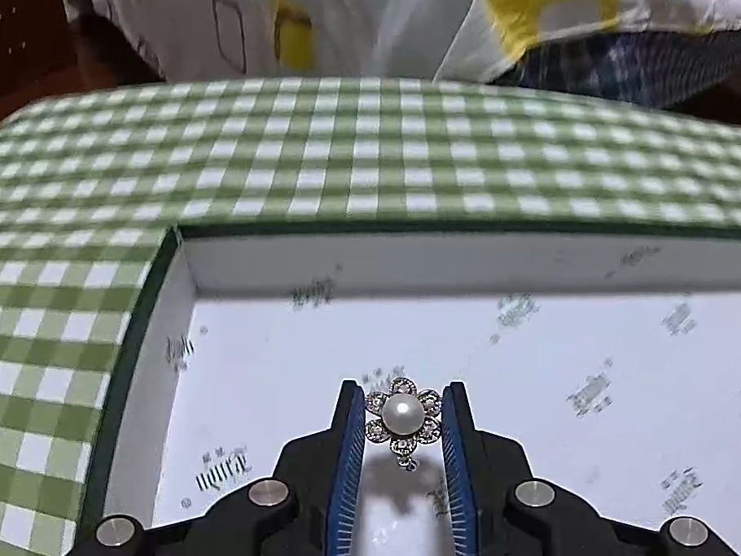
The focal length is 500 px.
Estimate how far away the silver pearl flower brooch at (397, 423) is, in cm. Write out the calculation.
True span ≈ 1.7 cm
Opposite edges: (383, 443), (422, 391)
Span in pixels = √((422 − 383)² + (443 − 391)²) = 65 px
Depth = focal length × true span / span in pixels = 500 × 1.7 / 65 = 13.1 cm
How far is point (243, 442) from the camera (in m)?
0.15
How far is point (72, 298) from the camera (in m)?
0.18
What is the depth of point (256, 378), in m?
0.16
